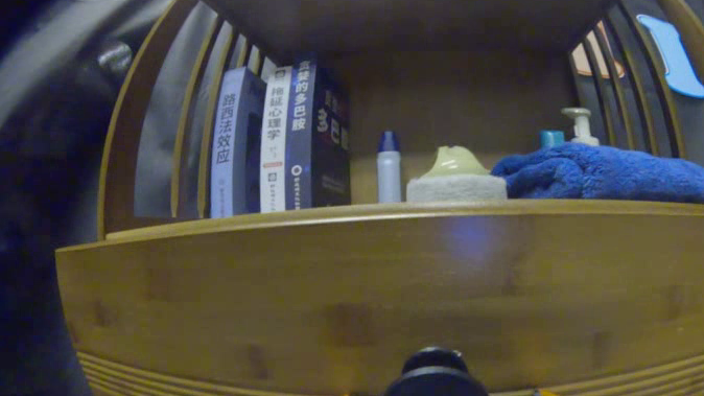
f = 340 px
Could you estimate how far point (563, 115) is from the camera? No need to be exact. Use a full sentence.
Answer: Point (563, 115) appears at a camera distance of 0.50 m.
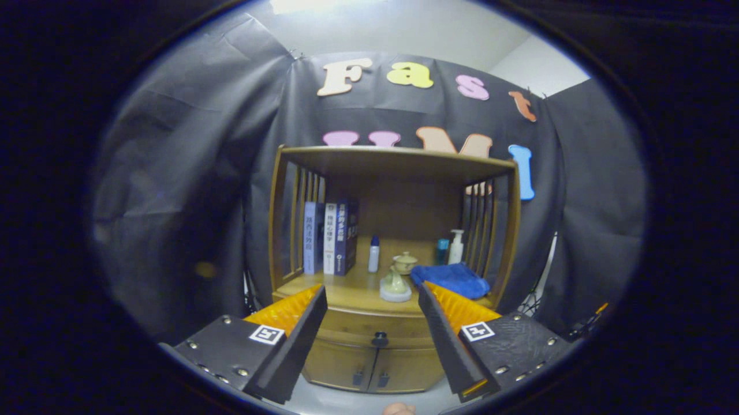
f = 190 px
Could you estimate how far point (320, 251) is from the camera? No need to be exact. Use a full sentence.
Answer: Point (320, 251) appears at a camera distance of 0.57 m.
